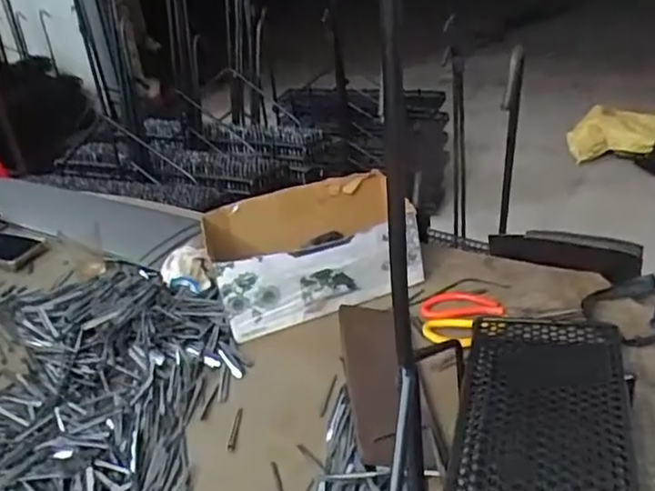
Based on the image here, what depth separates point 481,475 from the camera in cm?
51.5

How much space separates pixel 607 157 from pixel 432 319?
1755 millimetres

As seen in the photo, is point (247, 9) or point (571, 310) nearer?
point (571, 310)

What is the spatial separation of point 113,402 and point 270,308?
0.224 meters

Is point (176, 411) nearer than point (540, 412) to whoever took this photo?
No

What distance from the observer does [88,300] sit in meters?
0.964

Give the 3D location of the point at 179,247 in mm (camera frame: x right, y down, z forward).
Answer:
(-239, 4, 1022)

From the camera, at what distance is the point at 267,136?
1.750m

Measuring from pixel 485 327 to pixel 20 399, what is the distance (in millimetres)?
575

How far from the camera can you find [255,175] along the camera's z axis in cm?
155.3

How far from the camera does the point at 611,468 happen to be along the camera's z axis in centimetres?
50.3

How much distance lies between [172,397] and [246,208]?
0.331m

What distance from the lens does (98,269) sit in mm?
1052

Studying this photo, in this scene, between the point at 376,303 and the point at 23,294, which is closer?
the point at 376,303

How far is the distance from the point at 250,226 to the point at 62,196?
0.642 metres

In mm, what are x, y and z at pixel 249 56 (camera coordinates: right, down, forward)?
(-253, -614, 2058)

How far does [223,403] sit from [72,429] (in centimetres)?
17.0

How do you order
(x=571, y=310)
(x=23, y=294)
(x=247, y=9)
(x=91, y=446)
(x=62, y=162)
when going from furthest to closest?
(x=247, y=9) > (x=62, y=162) > (x=23, y=294) > (x=571, y=310) > (x=91, y=446)

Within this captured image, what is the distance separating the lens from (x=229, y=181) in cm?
152.2

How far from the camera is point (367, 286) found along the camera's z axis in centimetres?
86.2

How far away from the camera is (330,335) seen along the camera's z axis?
2.751 ft

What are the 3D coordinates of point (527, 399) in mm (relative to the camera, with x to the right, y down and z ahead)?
(186, 143, 588)

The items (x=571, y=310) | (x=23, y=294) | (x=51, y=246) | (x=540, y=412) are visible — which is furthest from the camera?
(x=51, y=246)
